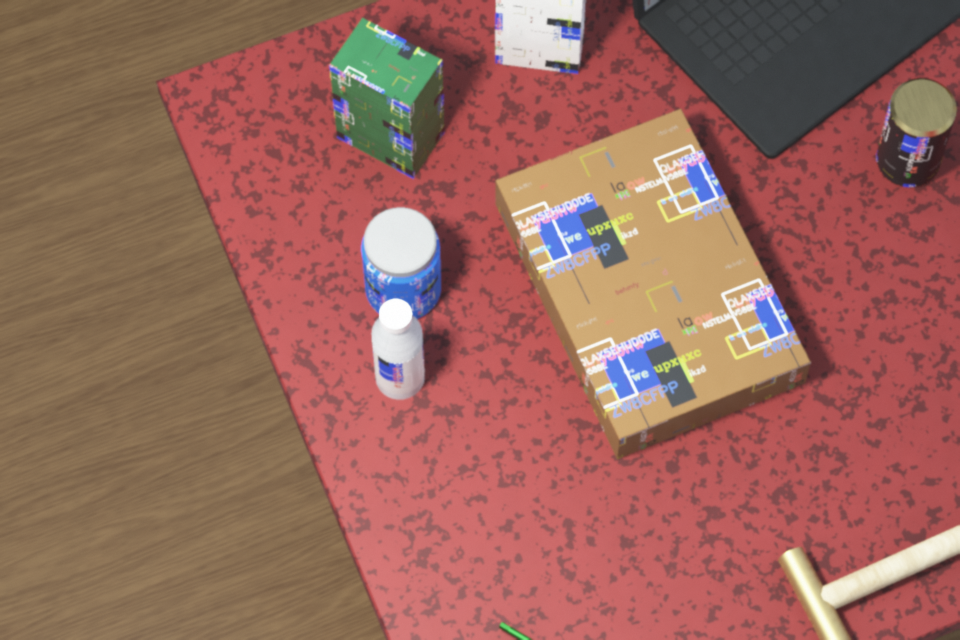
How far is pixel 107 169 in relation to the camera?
13.524 feet

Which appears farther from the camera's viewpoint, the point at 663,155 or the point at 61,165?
the point at 61,165

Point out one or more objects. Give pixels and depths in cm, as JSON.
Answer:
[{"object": "can", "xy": [916, 132], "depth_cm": 297.1}, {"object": "bottle", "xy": [398, 351], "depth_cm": 288.4}]

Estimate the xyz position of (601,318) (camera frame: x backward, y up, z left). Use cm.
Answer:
(-296.3, 0.1, -12.0)

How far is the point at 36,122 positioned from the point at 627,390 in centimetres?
147.4

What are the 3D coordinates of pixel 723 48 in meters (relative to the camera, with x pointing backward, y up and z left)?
(-3.131, 0.282, -0.253)

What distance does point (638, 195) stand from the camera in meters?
3.016

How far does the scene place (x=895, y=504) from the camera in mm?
2945

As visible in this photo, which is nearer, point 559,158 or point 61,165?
point 559,158

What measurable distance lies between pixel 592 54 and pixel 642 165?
17.3 cm

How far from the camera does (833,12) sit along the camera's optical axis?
3149 mm

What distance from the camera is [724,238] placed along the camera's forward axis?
9.832 ft

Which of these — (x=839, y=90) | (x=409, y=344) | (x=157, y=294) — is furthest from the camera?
(x=157, y=294)

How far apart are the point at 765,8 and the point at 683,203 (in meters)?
0.268

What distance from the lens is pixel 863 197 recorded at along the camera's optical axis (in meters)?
3.077

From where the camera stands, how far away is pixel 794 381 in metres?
2.976

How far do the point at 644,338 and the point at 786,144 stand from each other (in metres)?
0.284

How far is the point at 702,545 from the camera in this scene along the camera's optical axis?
2928 millimetres
